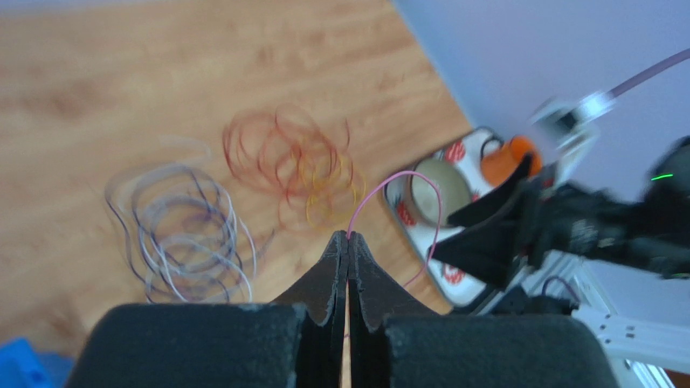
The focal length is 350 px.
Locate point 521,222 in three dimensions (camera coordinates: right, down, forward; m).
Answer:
(0.138, 0.020, 0.282)

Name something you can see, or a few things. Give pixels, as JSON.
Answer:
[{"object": "single thin pink cable", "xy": [409, 172]}]

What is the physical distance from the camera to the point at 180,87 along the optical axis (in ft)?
1.749

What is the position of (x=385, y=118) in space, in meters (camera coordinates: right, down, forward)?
(0.069, -0.153, 0.682)

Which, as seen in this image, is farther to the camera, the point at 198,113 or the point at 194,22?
the point at 194,22

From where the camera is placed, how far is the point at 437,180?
62.9 centimetres

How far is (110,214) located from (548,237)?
49.8 cm

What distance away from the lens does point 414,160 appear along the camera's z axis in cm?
67.9

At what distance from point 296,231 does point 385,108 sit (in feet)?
1.030

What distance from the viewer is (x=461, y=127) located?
765 mm

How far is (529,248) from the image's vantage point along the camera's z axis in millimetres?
313

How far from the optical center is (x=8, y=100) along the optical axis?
0.436 metres

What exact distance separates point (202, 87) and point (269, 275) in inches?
12.27

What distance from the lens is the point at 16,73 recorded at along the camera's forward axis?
45.0 centimetres

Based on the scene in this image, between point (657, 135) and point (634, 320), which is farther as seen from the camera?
point (657, 135)

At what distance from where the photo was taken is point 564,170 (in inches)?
11.64

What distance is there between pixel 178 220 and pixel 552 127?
44.9 cm

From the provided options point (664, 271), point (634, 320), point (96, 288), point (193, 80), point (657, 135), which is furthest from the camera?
point (657, 135)
